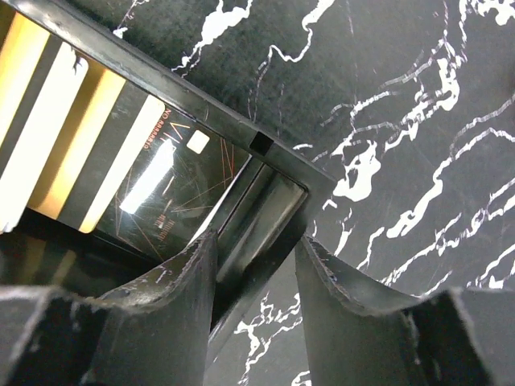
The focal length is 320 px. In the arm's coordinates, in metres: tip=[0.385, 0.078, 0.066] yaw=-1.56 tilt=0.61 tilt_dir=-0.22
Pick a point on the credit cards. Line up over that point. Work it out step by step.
Credit cards: pixel (105, 153)
Going straight down, the gripper lands at: (256, 237)
Error right in the image ≈ -0.078 m
Error up in the image ≈ 0.036 m
Image right, in the arm's axes = (cos(yaw), sin(yaw)) = (cos(-1.56), sin(-1.56)) = (0.011, -1.000)
Image up, in the arm's axes = (-sin(yaw), cos(yaw)) = (1.000, 0.011)
Move = error right × image right + error up × image up = -0.078 × (0.011, -1.000) + 0.036 × (1.000, 0.011) = (0.035, 0.078) m
New position = tip + move = (0.385, 0.078) + (0.035, 0.078) = (0.420, 0.156) m
Distance to move = √(0.035² + 0.078²) = 0.085 m
Lined up already (within 0.02 m)? 0.085 ≥ 0.02, so no
